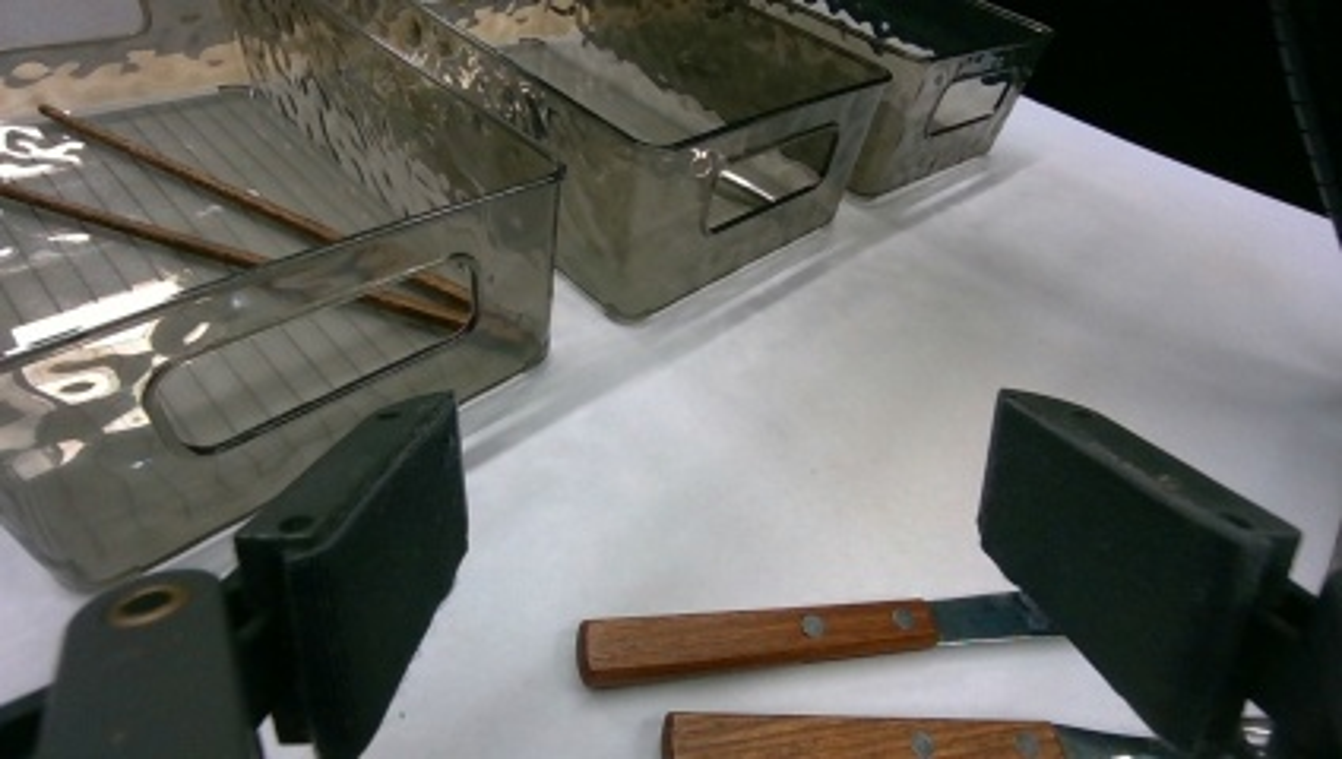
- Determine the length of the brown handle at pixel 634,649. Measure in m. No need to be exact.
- 0.10 metres
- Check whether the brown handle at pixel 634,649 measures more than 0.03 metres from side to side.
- nope
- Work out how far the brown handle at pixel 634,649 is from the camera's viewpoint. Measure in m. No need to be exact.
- 0.17 metres
